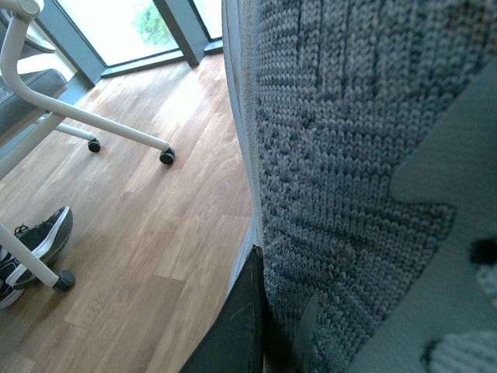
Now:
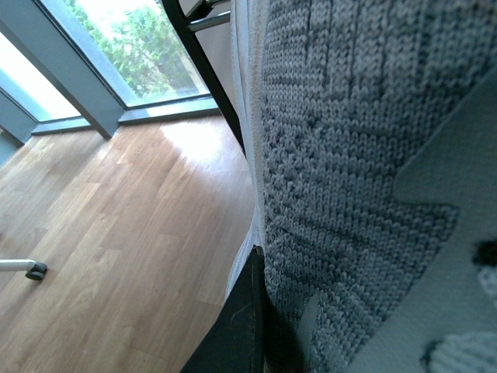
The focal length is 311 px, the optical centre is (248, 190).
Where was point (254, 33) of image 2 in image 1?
moved
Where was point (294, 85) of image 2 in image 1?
moved
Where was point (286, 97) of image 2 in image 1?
moved
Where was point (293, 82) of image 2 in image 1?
moved
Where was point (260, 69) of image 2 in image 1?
moved
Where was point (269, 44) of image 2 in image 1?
moved
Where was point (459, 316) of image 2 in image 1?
moved
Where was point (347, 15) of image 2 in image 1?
moved
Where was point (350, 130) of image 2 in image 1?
moved
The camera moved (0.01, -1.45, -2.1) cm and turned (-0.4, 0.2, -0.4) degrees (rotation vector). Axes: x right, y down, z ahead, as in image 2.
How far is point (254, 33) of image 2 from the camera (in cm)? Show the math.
In image 1: it moved, so can't triangulate
Depth ≈ 8.0 cm
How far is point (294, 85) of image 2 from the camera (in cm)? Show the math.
In image 1: it moved, so can't triangulate
Depth ≈ 6.7 cm
